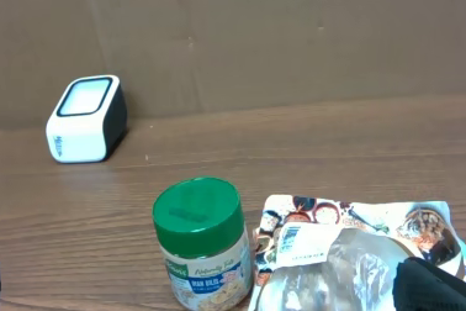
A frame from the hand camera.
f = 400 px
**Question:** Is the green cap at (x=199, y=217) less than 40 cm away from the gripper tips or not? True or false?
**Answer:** True.

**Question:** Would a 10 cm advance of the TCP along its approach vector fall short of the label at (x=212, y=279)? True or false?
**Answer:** True.

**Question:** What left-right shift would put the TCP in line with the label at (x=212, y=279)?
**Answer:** Right: 0.5 cm.

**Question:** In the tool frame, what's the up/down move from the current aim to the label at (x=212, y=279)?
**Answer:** Down: 14.4 cm.

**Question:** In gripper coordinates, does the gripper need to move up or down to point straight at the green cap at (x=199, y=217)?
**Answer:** Down.

